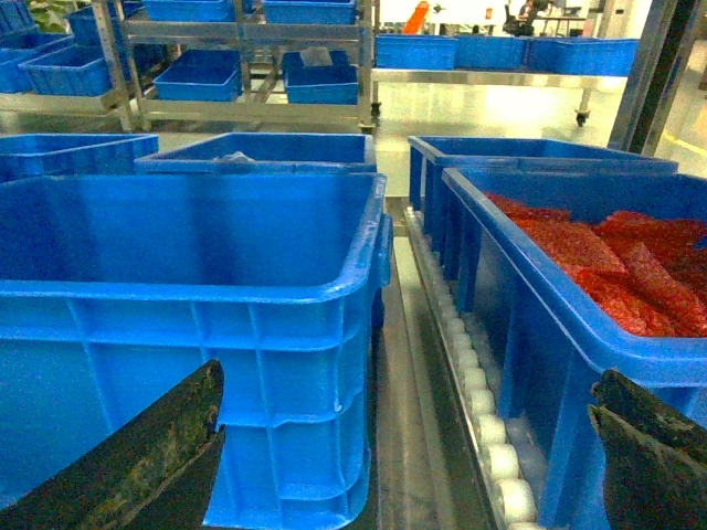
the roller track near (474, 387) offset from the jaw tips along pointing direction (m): 0.246
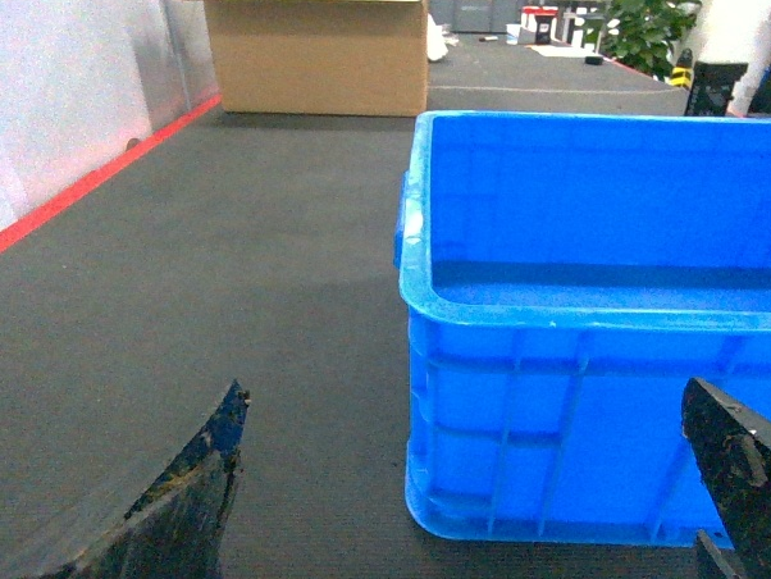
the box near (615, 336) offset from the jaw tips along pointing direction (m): 0.100
